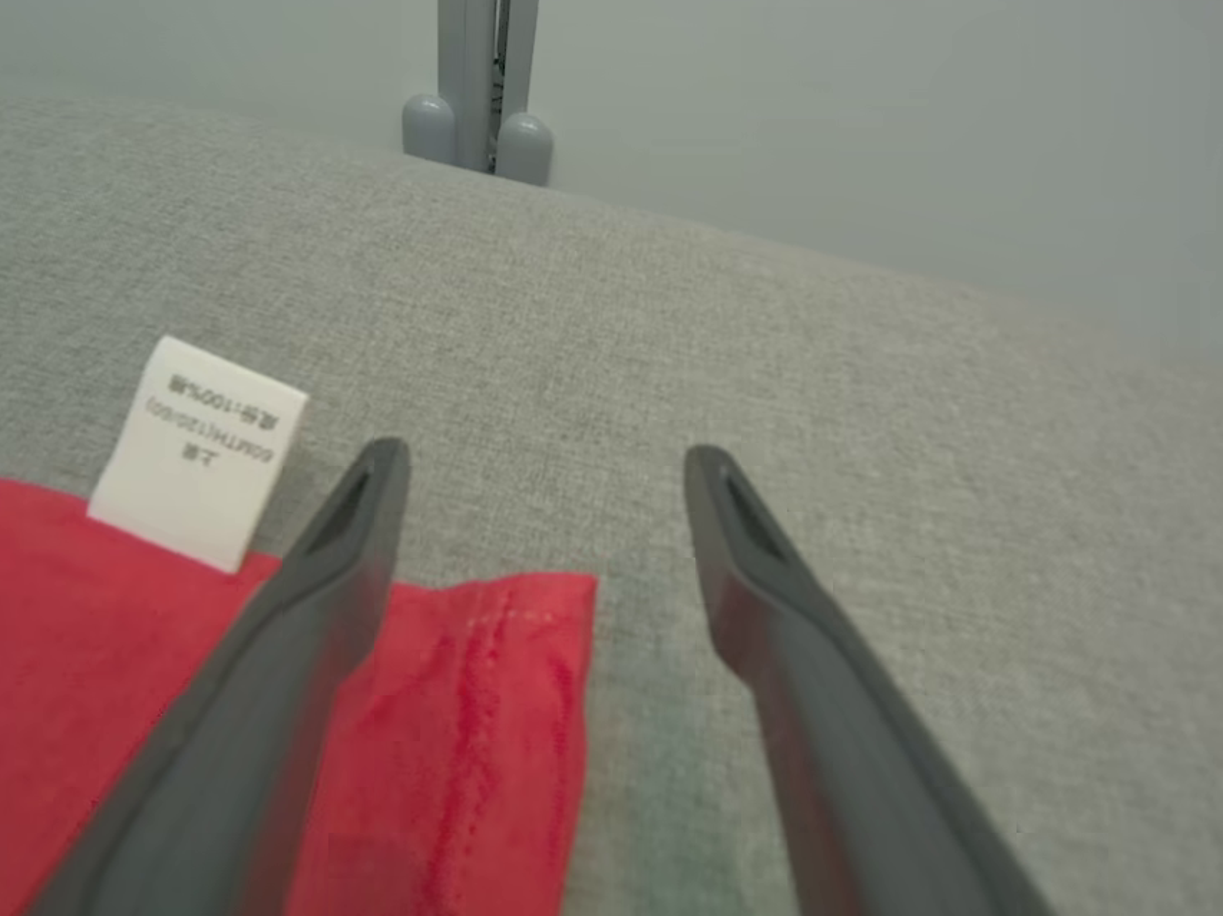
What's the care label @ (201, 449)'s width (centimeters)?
2.6

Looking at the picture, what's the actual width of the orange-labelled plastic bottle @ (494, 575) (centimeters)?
not visible

